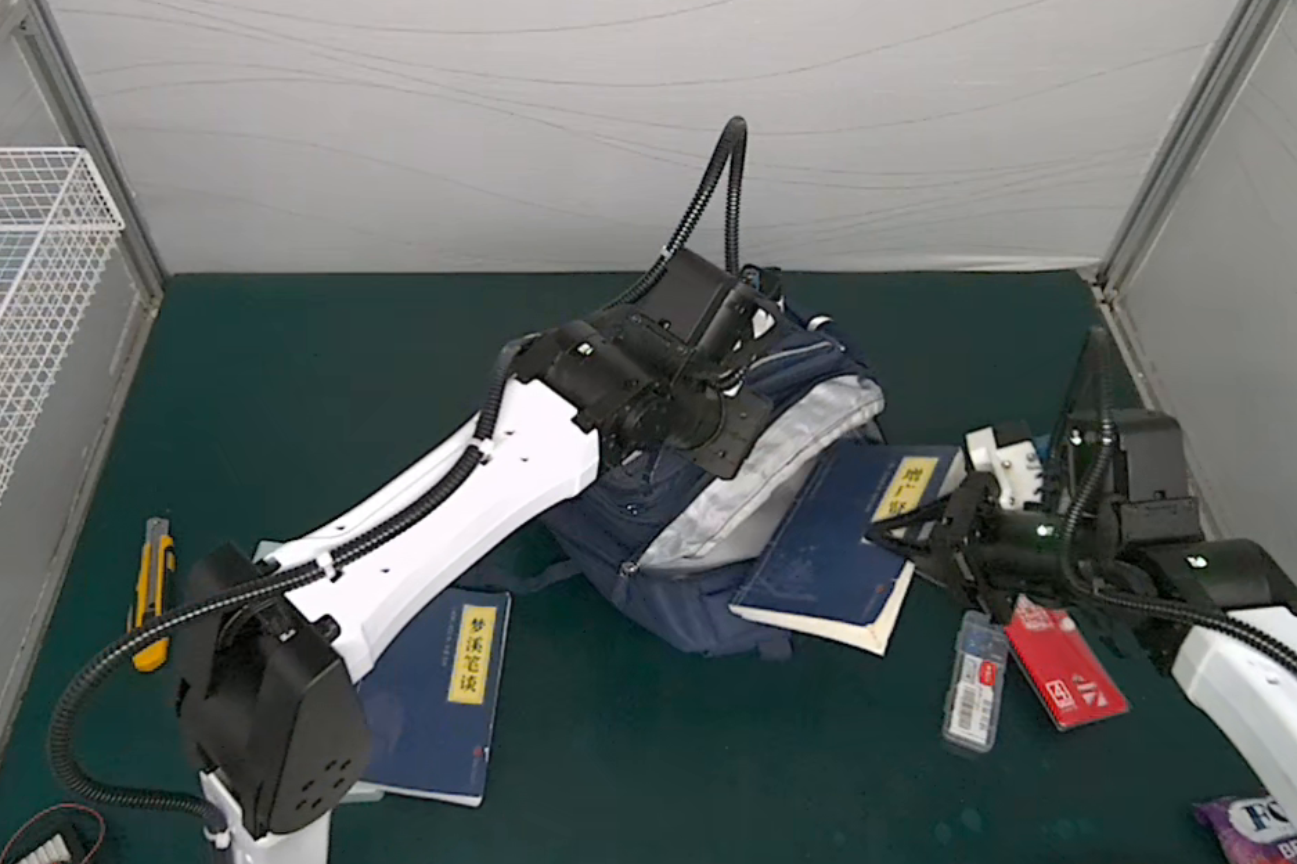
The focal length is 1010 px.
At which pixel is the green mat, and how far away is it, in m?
(226, 369), 1.159 m
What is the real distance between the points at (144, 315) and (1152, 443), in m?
1.11
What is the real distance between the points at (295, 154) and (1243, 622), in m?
0.97
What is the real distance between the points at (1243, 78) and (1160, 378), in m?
0.35
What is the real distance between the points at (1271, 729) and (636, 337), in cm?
39.1
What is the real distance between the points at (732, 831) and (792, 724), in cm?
11.3
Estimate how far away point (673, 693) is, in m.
0.91
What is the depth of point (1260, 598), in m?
0.56
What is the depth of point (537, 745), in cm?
88.3
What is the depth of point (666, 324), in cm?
62.3
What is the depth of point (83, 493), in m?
1.10
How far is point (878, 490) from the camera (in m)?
0.82
